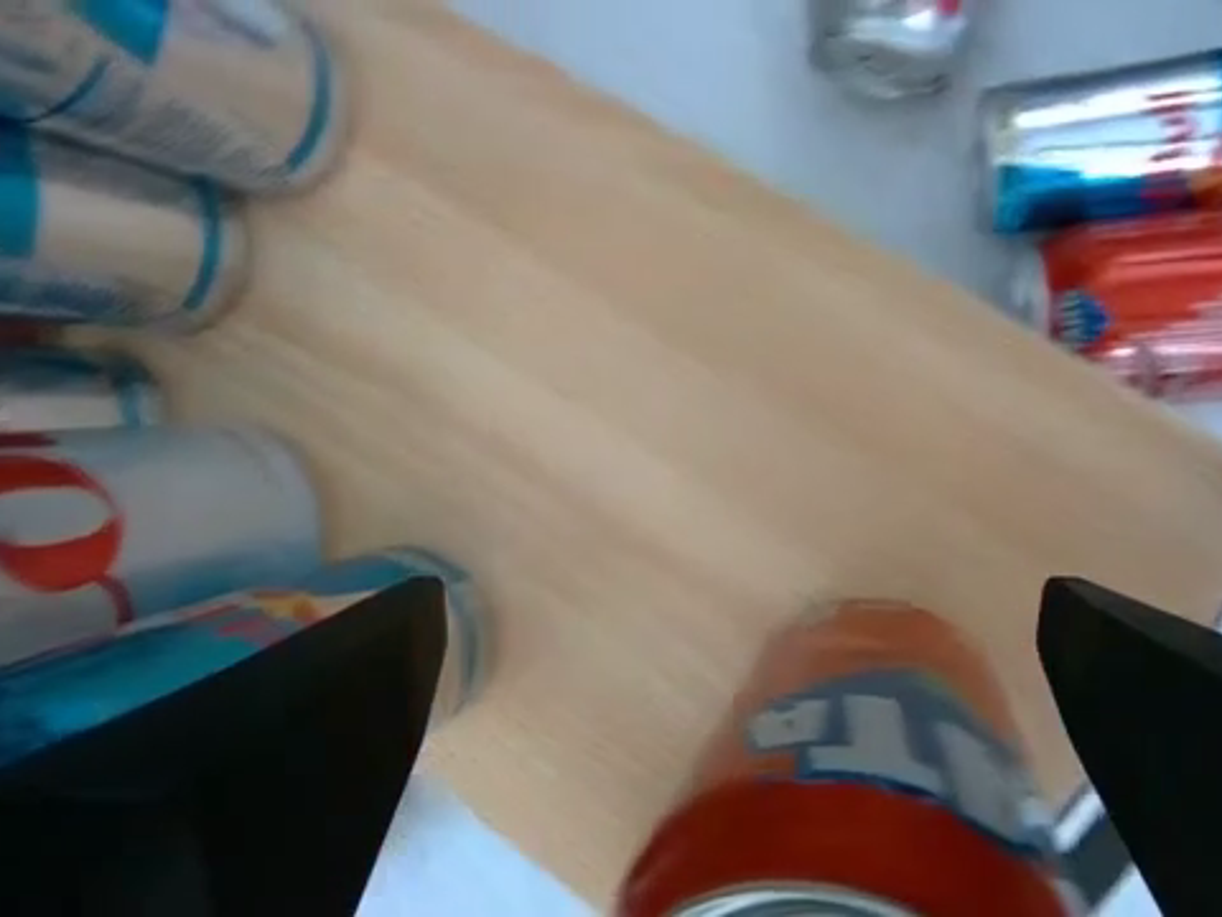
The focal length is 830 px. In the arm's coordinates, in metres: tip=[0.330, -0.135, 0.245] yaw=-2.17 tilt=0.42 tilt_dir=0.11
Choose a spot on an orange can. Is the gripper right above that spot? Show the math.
Orange can: at (879, 750)
Spot straight below the gripper: (815, 529)
Gap right in the picture ≈ 0.019 m
Gap up in the picture ≈ -0.021 m
Picture right, in the arm's axes = (cos(yaw), sin(yaw)) = (cos(-2.17), sin(-2.17)) = (-0.564, -0.826)
Picture up, in the arm's axes = (-sin(yaw), cos(yaw)) = (0.826, -0.564)
Move = gap right × picture right + gap up × picture up = 0.019 × (-0.564, -0.826) + (-0.021) × (0.826, -0.564) = (-0.028, -0.004) m
Goal = tip + move = (0.330, -0.135) + (-0.028, -0.004) = (0.302, -0.139) m
Length of the move = √((-0.028)² + (-0.004)²) = 0.028 m
Lined up (within 0.02 m)? 0.028 ≥ 0.02, so no
